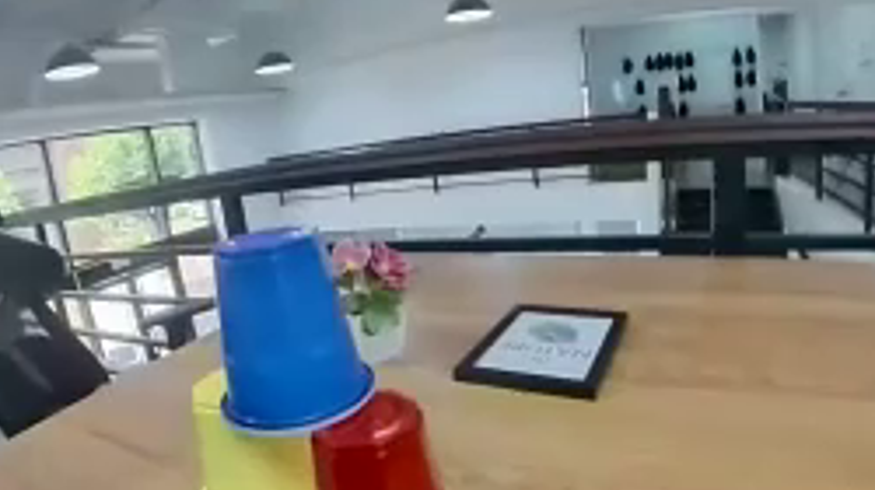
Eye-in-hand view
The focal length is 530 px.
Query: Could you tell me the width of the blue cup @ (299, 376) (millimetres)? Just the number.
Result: 53
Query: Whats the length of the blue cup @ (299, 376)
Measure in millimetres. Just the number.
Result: 82
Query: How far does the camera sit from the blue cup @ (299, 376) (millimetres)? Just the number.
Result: 215
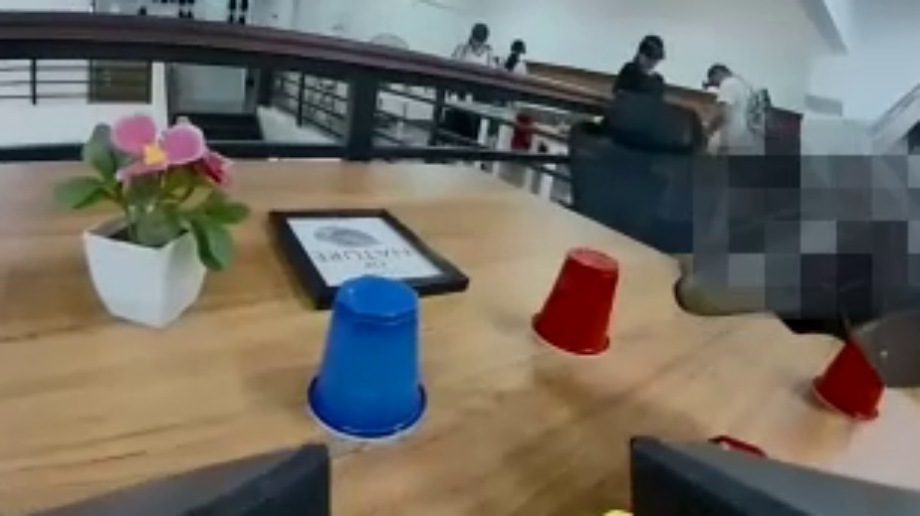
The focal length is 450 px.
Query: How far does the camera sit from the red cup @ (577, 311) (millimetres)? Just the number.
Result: 367
